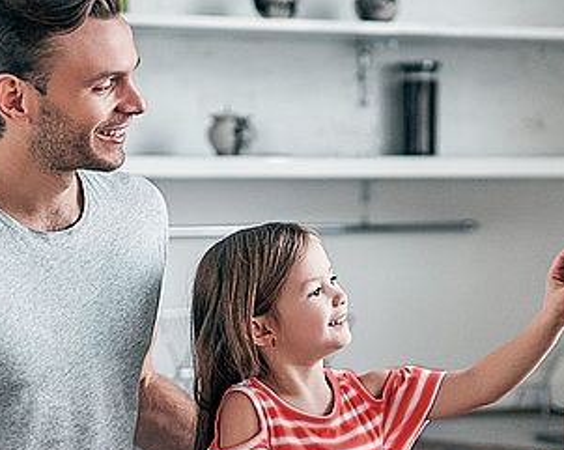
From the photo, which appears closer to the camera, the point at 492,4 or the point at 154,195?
the point at 154,195

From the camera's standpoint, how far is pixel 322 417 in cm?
295

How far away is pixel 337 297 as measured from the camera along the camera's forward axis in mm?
3009

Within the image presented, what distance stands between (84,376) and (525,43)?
2.88 m

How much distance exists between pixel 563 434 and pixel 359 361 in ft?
2.28

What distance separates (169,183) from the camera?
4996 millimetres

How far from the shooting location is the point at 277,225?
3052 mm

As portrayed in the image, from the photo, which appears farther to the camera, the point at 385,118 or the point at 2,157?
the point at 385,118

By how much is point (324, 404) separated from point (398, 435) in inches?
5.5

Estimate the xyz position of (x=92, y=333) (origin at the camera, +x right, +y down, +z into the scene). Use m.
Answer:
(-0.27, 0.16, 2.81)

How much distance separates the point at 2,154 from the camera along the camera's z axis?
2.80m

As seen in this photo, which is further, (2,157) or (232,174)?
(232,174)

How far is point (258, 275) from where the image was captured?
2985 mm

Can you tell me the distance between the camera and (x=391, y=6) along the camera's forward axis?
495 centimetres

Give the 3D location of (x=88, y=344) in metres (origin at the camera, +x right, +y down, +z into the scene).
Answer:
(-0.28, 0.17, 2.80)

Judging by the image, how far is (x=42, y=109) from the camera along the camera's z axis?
276 centimetres

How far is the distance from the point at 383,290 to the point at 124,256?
243cm

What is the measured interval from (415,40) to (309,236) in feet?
7.46

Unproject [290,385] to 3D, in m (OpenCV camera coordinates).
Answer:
(0.01, 0.25, 2.97)

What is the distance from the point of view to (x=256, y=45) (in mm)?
5047

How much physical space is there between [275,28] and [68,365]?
215 cm
